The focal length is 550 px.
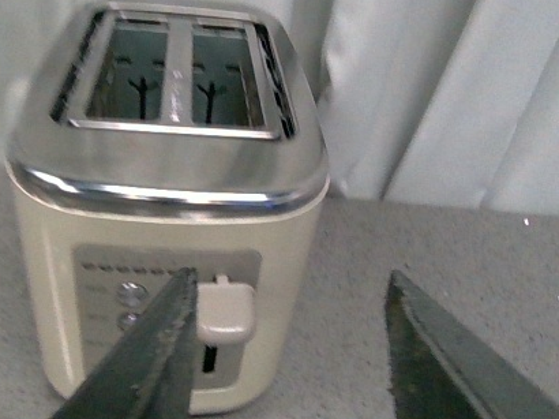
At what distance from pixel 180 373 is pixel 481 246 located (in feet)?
1.637

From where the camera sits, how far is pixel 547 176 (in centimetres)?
55.7

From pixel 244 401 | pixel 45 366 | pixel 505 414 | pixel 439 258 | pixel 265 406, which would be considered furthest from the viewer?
pixel 439 258

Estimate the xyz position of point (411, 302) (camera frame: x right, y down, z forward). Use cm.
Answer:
(2.1, 1.5, 9.1)

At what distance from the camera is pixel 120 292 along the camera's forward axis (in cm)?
24.6

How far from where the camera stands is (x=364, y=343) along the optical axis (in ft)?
1.360

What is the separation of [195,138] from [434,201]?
37.8 cm

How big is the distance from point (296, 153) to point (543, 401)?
0.192 meters

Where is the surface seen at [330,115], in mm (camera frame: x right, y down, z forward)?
(43, -81, 471)

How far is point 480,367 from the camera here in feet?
0.252

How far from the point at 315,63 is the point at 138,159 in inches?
10.86

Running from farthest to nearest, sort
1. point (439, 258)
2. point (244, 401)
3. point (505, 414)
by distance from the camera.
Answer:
point (439, 258), point (244, 401), point (505, 414)

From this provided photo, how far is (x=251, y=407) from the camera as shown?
354mm

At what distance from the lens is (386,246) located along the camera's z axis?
0.513m

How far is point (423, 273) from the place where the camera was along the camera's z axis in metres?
0.490

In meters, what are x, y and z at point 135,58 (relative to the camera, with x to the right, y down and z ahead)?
(-0.098, -0.104, 0.361)

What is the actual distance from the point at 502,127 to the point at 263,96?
29.6 cm

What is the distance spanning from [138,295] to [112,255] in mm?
26

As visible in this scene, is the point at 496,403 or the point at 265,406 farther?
the point at 265,406

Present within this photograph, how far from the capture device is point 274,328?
0.291m

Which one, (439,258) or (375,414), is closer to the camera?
(375,414)

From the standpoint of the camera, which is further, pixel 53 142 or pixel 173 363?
pixel 53 142

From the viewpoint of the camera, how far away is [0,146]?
50.0 cm
